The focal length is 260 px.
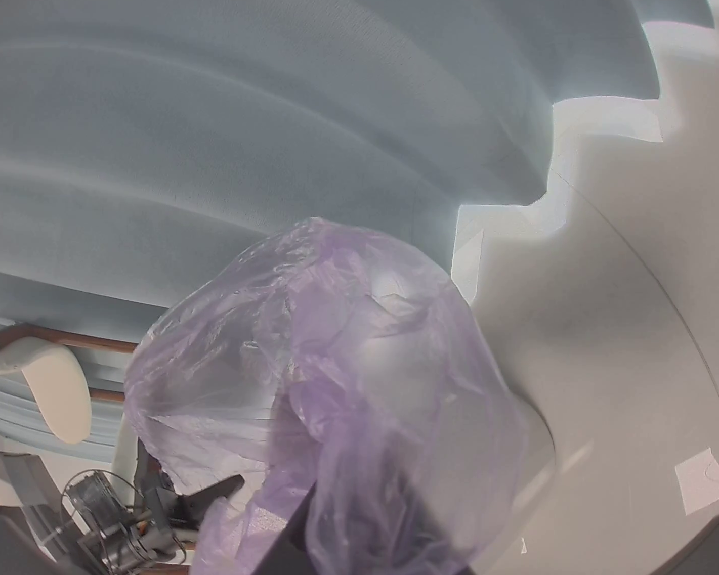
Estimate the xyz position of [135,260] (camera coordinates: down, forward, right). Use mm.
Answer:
(-43, 281, -293)

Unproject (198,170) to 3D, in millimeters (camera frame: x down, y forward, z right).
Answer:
(-99, 189, -132)

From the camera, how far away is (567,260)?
249 mm

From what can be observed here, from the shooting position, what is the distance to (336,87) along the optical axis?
0.650ft

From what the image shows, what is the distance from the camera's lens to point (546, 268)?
0.884 ft

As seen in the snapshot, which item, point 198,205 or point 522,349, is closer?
point 198,205

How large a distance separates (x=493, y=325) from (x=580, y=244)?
14.6cm

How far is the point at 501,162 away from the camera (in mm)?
226

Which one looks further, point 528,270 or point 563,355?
point 528,270

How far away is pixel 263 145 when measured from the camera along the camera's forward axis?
21.5 cm

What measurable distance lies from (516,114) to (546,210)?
0.14m

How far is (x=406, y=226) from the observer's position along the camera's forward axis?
29.9 cm

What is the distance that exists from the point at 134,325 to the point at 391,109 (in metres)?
0.49

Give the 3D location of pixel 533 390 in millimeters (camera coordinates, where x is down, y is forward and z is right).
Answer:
(112, 245, 197)

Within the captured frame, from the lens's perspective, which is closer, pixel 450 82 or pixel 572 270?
pixel 450 82

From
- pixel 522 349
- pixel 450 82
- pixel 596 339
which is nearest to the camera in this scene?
pixel 450 82

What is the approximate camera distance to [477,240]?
365 millimetres

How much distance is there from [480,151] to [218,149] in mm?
236

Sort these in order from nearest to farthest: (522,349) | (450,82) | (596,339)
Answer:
1. (450,82)
2. (596,339)
3. (522,349)

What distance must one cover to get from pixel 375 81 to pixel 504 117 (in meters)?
0.12

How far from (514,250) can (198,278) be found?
1.399ft

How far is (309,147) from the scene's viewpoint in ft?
0.78

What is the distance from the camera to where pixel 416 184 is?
1.002ft
